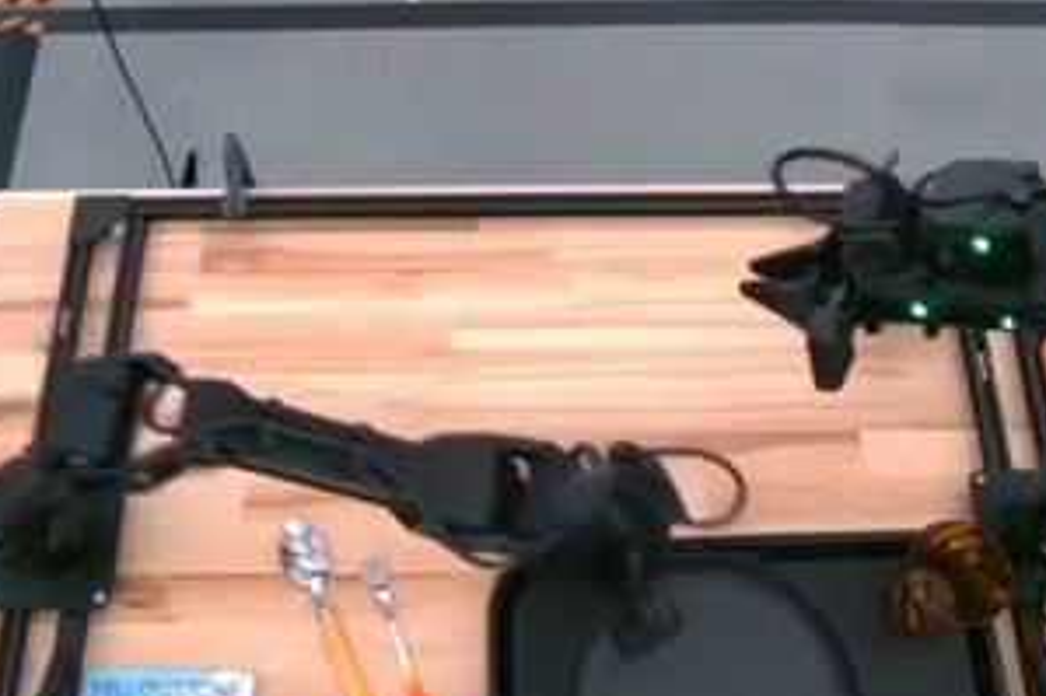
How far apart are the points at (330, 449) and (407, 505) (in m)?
0.067
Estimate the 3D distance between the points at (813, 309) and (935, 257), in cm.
9.4
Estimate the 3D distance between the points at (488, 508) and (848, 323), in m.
0.275
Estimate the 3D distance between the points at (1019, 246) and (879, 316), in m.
0.123
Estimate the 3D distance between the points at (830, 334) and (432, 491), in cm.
28.7
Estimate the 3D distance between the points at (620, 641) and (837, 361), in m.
0.272
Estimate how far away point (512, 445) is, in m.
0.790
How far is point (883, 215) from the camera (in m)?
0.747
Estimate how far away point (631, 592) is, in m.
0.866
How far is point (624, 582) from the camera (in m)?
0.873
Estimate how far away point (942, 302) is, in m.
0.764
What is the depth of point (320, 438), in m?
0.723
